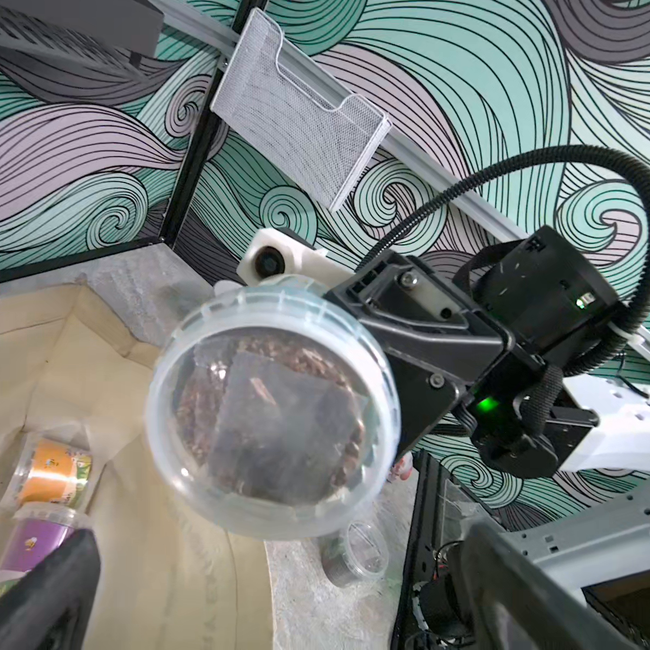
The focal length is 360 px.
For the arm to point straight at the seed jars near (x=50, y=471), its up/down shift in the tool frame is 18.4 cm down.
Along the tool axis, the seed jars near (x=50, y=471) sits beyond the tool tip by 19.5 cm.
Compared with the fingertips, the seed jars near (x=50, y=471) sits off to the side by 22.3 cm left.
